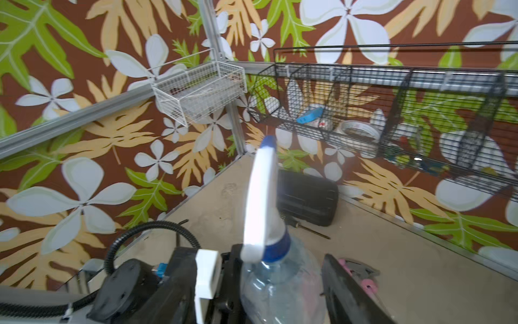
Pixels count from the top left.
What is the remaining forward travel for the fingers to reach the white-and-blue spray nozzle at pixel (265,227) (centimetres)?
about 2.5 cm
